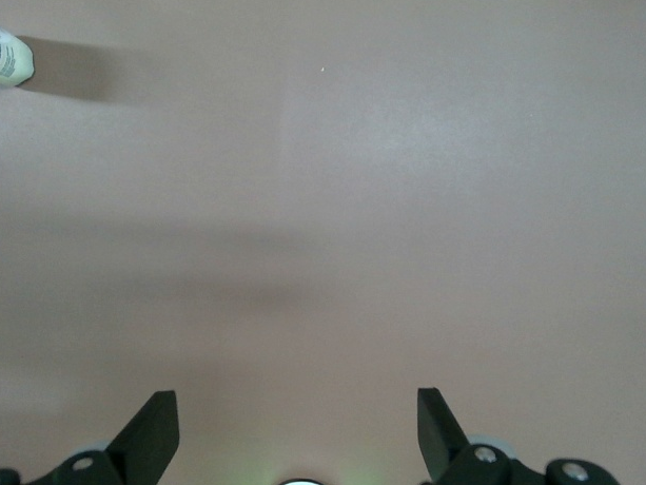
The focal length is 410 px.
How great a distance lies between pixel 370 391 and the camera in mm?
681

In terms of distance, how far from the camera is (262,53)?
597 millimetres

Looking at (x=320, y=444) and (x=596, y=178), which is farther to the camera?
(x=320, y=444)

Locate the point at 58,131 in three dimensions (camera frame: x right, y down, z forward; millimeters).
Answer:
(-406, -171, 624)

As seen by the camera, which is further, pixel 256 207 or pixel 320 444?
pixel 320 444

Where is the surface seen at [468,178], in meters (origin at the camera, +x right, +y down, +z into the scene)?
(0.220, -0.097, 0.617)

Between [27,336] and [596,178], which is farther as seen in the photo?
[27,336]

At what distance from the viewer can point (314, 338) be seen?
2.191 ft

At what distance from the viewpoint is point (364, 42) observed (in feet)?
1.938

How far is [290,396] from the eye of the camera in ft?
2.253

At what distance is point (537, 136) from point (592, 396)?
440mm

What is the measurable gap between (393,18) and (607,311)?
0.562 metres

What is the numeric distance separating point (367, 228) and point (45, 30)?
0.558 metres

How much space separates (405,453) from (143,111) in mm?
704

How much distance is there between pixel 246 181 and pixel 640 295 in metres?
0.646

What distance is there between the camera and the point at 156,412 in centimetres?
13.1

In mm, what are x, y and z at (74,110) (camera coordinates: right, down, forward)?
(-378, -201, 618)

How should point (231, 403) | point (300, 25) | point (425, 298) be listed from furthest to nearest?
1. point (231, 403)
2. point (425, 298)
3. point (300, 25)

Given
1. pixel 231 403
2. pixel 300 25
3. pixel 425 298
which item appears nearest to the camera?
pixel 300 25

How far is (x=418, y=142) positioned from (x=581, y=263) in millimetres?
319

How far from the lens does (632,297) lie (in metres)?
0.638

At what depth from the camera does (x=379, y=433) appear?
2.274 feet

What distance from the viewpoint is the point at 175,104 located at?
61.2 centimetres
